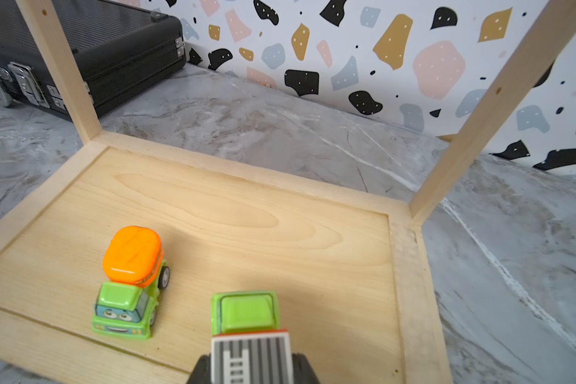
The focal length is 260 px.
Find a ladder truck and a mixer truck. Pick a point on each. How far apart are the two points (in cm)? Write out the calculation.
Ladder truck: pixel (244, 311), depth ≈ 9.4 cm
Mixer truck: pixel (130, 280), depth ≈ 12.7 cm
Difference in the image plane ≈ 5.8 cm
Depth difference = 12.7 - 9.4 = 3.3 cm
Distance = √(difference in the image plane² + depth difference²) = √(5.8² + 3.3²) = 6.7 cm
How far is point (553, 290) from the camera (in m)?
0.200
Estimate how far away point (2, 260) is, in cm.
16.3
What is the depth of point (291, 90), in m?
0.416
